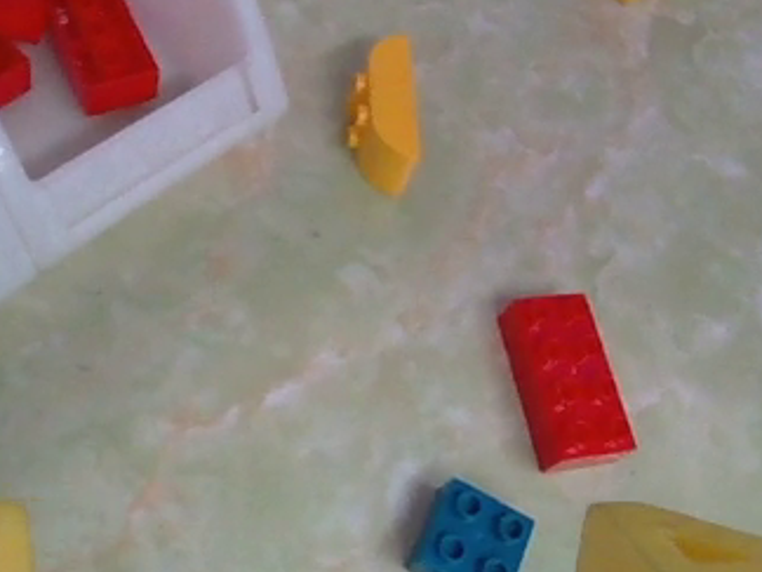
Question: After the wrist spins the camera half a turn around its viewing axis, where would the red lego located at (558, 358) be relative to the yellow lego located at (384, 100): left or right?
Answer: left

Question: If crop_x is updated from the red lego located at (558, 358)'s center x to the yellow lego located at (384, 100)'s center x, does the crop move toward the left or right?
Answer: left

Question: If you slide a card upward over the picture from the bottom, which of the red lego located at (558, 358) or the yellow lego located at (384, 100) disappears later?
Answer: the yellow lego

